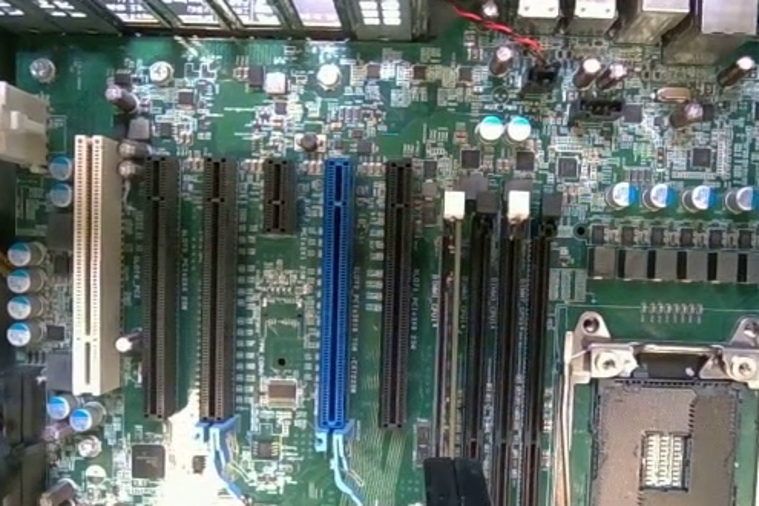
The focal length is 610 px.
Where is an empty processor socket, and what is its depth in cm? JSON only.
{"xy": [669, 446], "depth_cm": 20.9}
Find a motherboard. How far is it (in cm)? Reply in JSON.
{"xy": [285, 347], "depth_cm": 21.2}
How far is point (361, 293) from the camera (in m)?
0.211
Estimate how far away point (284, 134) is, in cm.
20.9
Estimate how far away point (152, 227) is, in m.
0.202
